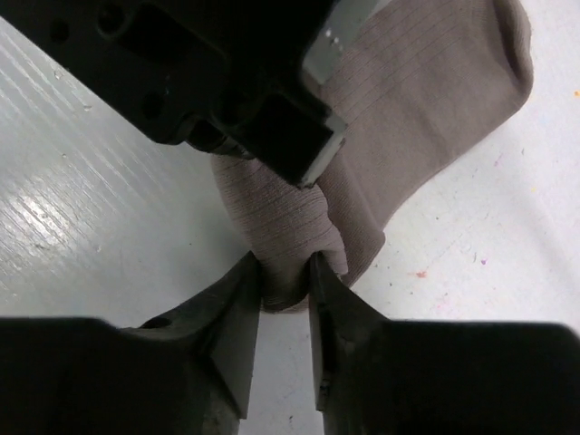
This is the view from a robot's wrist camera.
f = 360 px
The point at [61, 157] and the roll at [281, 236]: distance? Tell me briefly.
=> About 3.4 inches.
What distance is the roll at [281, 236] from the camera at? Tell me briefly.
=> Around 5.2 inches.
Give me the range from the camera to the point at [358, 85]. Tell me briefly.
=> Estimated at 6.3 inches.
